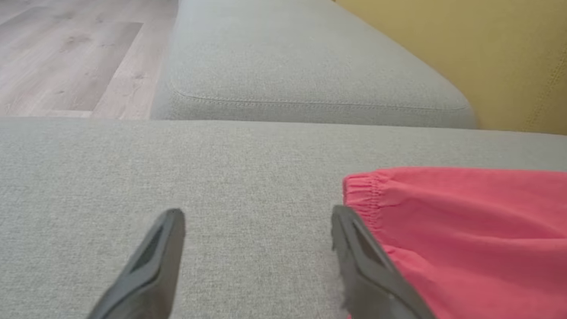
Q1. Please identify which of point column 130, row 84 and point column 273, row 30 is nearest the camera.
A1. point column 273, row 30

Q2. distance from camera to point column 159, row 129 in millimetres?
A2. 390

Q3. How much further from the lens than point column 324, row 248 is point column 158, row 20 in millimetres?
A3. 2060

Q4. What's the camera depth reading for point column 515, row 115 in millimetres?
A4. 670

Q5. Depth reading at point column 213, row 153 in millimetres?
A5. 346

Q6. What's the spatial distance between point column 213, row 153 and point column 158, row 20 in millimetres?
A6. 2257

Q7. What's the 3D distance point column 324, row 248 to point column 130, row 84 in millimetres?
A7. 1361

